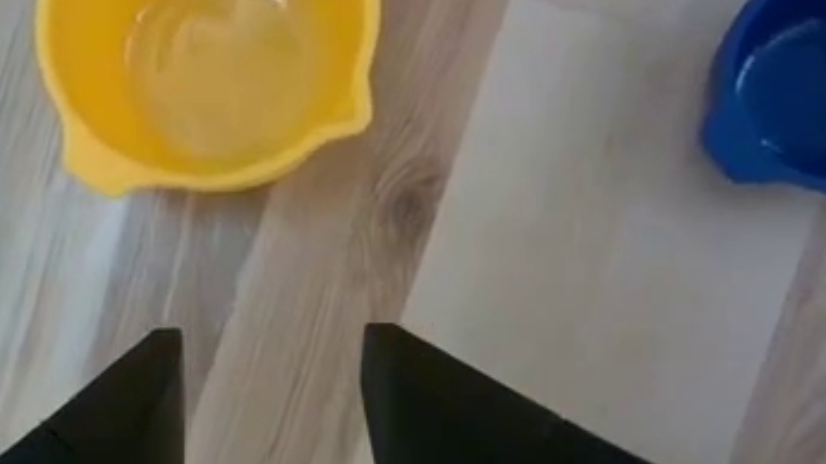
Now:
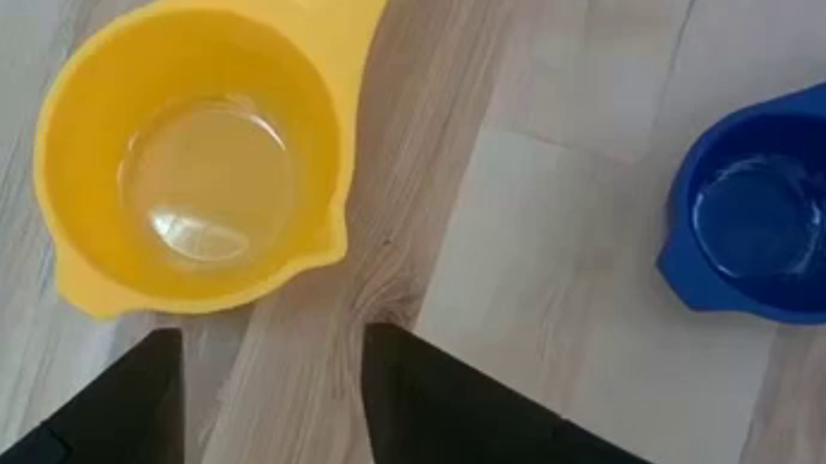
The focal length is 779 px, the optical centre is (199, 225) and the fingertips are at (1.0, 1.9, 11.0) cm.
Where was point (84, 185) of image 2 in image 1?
[90, 54]
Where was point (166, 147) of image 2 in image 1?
[175, 21]
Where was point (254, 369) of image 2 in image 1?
[270, 258]
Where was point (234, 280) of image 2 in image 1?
[251, 154]
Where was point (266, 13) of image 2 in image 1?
out of view
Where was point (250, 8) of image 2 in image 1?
out of view
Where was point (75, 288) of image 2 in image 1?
[85, 164]
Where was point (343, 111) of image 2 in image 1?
out of view
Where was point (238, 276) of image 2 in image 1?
[254, 150]
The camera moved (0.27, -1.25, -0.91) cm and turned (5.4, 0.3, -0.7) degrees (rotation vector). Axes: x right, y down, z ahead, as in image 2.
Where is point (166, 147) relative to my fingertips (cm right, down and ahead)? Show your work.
In image 1: (175, 21)
Lens distortion: small
Without the rotation = (175, 21) rotated by (-5.4, -0.3, 0.7) degrees = (173, 97)
Disparity in y = 97 - 147 = -50 px
Pixels from centre = 97 - 225 = -128 px
Depth = (focal length * move down - pixels from centre * move ahead) / disparity = (779 * (-1.25) - (-128) * (-0.91)) / (-50) = (-973.75 - 116.48) / (-50) = -1090.23 / (-50) = 21.8 cm
Right of the camera = (x - centre x) * depth / focal length = (166 - 199) * 21.8 / 779 = -0.9 cm
Down from the camera = (y - centre y) * depth / focal length = (147 - 225) * 21.8 / 779 = -2.2 cm
From the fingertips = (right, down, depth) - fingertips = (-0.9, -2.2, 21.8) - (1.0, 1.9, 11.0) = (-1.9, -4.1, 10.8) cm
Between the fingers? no
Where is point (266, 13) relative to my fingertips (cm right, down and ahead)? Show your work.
In image 1: out of view, so can't triangulate
Depth by eye: about 18.7 cm
Right of the camera = (x - centre x) * depth / focal length = (266 - 199) * 18.7 / 779 = 1.6 cm
Down from the camera = (y - centre y) * depth / focal length = (13 - 225) * 18.7 / 779 = -5.1 cm
From the fingertips = (right, down, depth) - fingertips = (1.6, -5.1, 18.7) - (1.0, 1.9, 11.0) = (0.6, -7.0, 7.7) cm
Between the fingers? no
